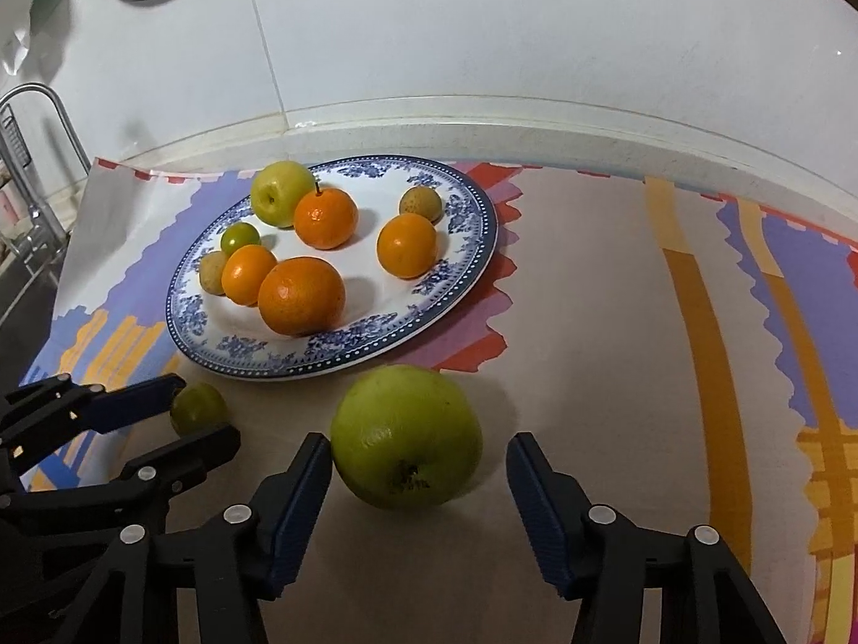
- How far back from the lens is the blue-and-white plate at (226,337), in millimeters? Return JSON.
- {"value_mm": 185}
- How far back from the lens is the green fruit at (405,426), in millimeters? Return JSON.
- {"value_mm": 105}
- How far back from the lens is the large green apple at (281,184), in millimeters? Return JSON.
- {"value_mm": 231}
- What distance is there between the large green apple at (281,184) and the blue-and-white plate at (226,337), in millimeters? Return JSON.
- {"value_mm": 113}
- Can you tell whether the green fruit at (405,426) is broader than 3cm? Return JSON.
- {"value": true}
